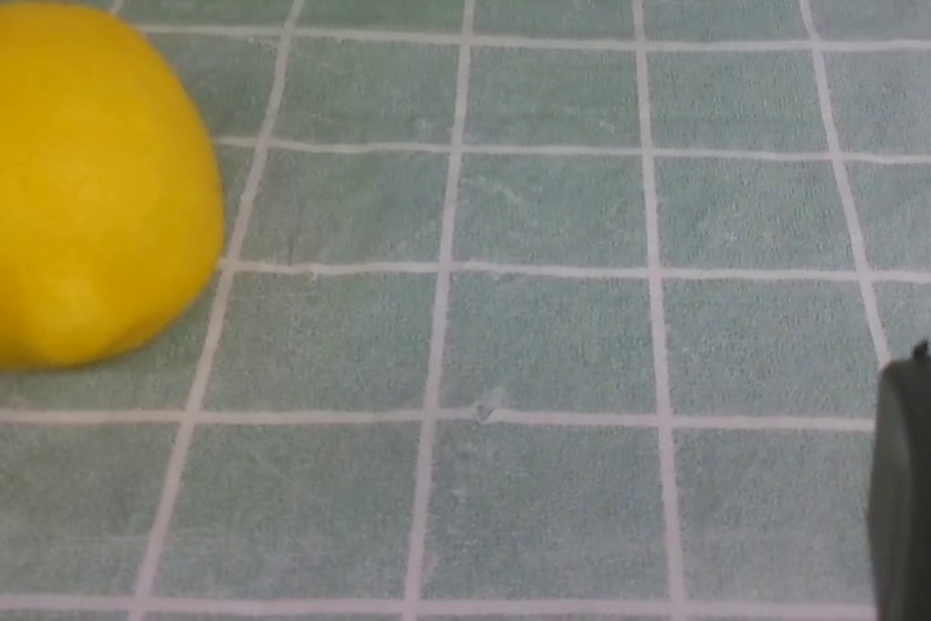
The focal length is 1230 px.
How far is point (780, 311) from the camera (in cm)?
27.6
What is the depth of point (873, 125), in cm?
32.3
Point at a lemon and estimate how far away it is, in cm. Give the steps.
Location: (38, 160)
Endpoints: (2, 4), (74, 365)
Span in the image = sqrt((74 - 2)^2 + (365 - 4)^2) = 368 px
Real span ≈ 7.6 cm
Distance = focal length * real span / span in the image = 1230 * 7.6 / 368 = 25.4 cm
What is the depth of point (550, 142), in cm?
31.5
